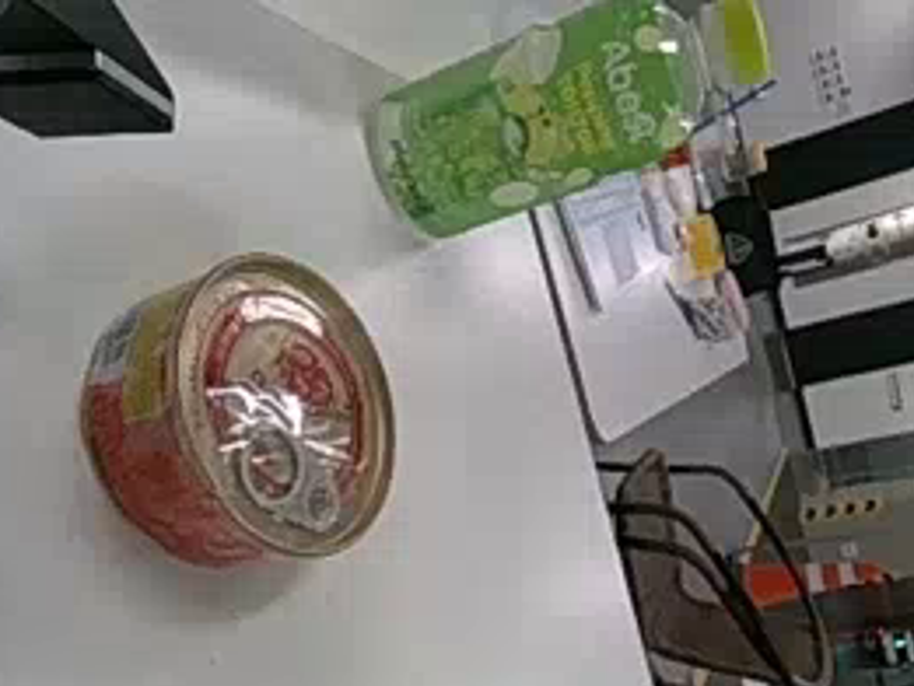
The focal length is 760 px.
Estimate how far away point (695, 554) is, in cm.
140.9
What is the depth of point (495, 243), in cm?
39.8
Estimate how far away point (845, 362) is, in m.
7.234
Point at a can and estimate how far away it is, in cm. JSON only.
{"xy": [239, 428], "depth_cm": 17.2}
